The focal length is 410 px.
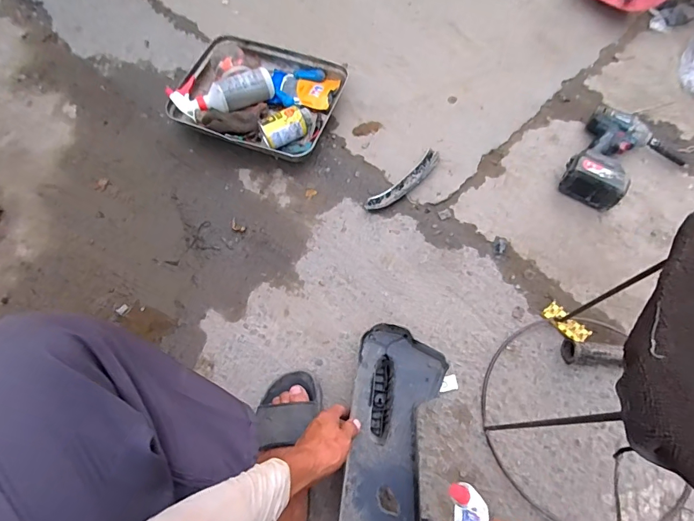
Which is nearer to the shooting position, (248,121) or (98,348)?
(98,348)

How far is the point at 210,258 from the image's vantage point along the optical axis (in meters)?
0.859

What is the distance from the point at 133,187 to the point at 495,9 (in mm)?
1013

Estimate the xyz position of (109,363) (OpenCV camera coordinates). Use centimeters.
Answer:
(-20.5, 8.9, 35.7)

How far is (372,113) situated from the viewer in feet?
3.225

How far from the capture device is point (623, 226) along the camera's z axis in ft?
2.790

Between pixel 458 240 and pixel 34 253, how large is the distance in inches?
35.43

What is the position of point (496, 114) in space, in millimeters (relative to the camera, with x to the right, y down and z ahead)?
(353, -344, 976)

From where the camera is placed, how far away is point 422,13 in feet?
3.566

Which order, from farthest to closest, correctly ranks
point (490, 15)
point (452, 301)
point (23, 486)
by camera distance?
point (490, 15), point (452, 301), point (23, 486)

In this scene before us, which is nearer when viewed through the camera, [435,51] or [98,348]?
[98,348]

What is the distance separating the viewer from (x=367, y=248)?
0.844 metres

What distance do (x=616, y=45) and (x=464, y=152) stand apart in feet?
1.640

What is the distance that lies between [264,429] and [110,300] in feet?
1.390

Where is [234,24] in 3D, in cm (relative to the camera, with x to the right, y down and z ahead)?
(-29.9, -62.6, 110.2)

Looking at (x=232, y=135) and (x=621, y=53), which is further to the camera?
(x=621, y=53)

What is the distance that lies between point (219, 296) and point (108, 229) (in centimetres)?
31.8

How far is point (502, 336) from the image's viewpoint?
0.769 meters

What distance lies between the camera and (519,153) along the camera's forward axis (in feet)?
3.084

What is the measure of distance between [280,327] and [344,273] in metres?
0.164

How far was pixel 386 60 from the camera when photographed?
1033 mm

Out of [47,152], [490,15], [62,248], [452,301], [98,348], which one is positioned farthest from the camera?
[490,15]

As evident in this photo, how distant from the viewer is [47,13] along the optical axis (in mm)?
1140
